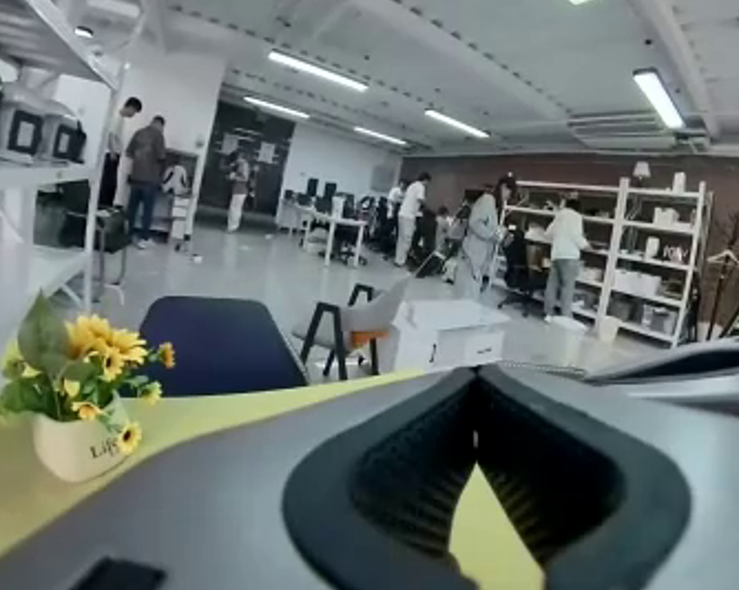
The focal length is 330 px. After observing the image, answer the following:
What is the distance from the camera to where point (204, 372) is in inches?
30.42

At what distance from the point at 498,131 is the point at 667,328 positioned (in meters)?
3.801

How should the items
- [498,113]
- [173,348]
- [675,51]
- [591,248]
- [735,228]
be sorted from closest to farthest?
[173,348] < [675,51] < [735,228] < [591,248] < [498,113]

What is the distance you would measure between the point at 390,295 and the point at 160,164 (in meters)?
4.253

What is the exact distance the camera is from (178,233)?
4.908 m

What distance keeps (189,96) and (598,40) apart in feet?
18.172

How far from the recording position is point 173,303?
0.820 m

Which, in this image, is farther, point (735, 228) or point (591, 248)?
point (591, 248)

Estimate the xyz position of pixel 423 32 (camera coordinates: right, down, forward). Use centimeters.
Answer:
(37.7, -240.4, 244.9)

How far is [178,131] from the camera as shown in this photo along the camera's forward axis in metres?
4.626

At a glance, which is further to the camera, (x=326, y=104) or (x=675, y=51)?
(x=326, y=104)

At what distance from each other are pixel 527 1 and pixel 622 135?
2559 millimetres

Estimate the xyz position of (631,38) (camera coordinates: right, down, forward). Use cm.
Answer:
(209.8, -207.3, 164.2)

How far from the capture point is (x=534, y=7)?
1.765 metres

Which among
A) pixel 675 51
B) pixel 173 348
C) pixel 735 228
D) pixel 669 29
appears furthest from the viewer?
pixel 735 228

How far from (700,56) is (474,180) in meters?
4.086

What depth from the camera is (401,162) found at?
606.5 cm

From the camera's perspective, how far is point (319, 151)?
568.3 centimetres

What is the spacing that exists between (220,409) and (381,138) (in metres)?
5.650

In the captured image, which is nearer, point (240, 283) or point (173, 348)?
point (173, 348)

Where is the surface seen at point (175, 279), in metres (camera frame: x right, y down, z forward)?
(-2.028, -0.086, 3.515)

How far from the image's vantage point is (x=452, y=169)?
18.670 ft

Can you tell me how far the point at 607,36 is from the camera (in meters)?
1.752
